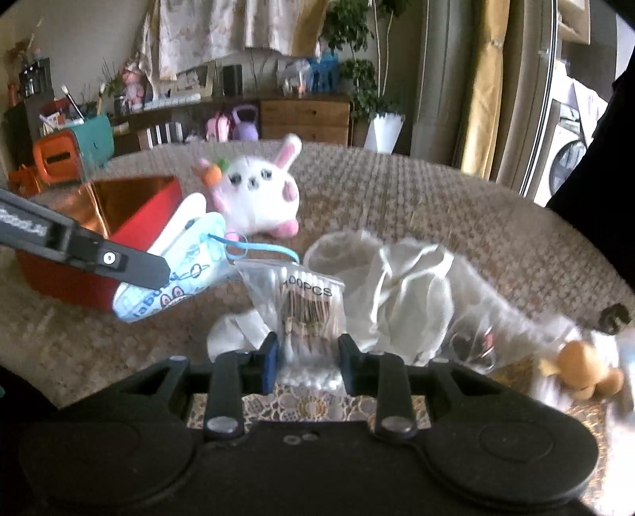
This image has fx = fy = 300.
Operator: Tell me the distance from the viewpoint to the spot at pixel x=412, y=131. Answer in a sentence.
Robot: The estimated depth of the spot at pixel x=412, y=131 from the camera is 1.69 m.
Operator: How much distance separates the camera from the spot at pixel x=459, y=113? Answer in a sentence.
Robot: The distance from the camera to the spot at pixel x=459, y=113 is 1.34 m.
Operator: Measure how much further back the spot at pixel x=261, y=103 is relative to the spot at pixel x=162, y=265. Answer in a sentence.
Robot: The range offset of the spot at pixel x=261, y=103 beyond the spot at pixel x=162, y=265 is 1.33 m.
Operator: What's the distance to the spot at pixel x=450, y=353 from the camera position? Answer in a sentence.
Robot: The scene depth at the spot at pixel x=450, y=353 is 0.21 m.
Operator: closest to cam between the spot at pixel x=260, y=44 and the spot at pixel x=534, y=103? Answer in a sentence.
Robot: From the camera's viewpoint, the closer of the spot at pixel x=260, y=44 and the spot at pixel x=534, y=103 is the spot at pixel x=534, y=103.
